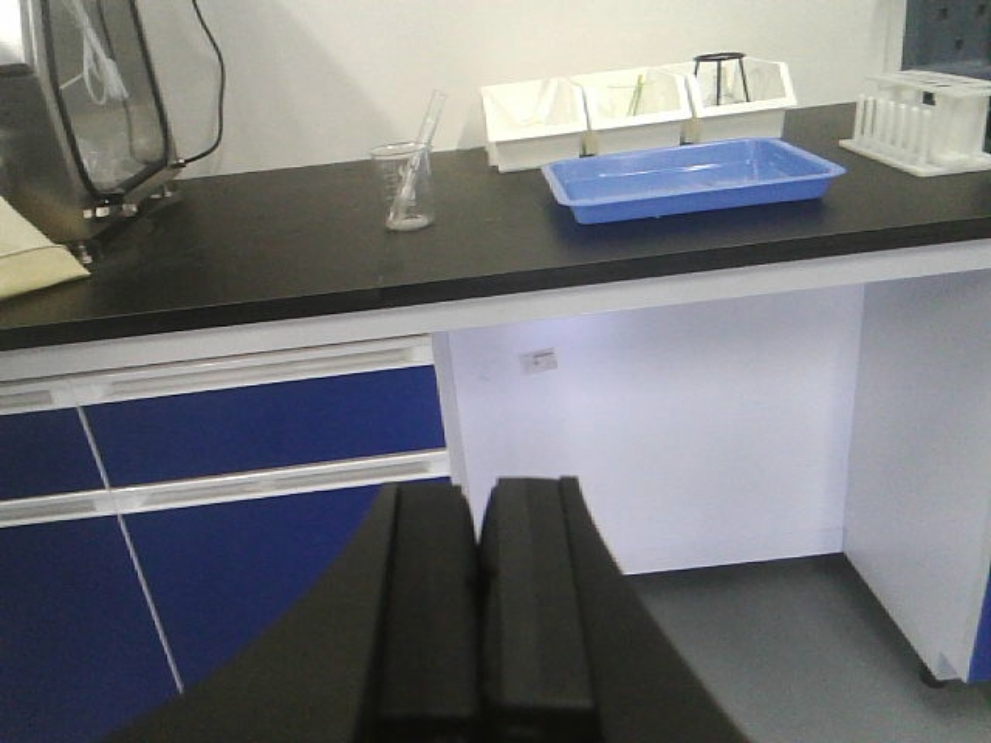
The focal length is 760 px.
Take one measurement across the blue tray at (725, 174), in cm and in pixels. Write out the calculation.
Actual size ≈ 32.6 cm
Edge pixels: (554, 194), (830, 162)
Size in the image = √((830 - 554)² + (194 - 162)²) = 278 px
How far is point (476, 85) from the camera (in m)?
1.409
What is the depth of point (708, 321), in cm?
121.5
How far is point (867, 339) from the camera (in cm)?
121.0
